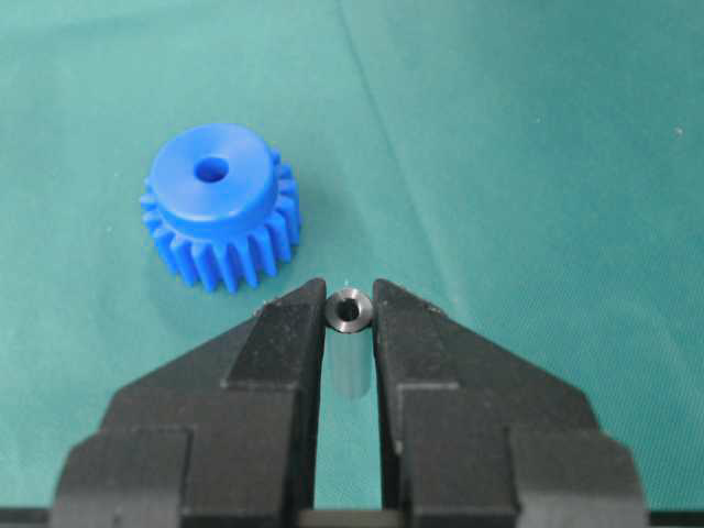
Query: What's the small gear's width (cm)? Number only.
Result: 6.3
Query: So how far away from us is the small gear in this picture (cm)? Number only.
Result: 27.3
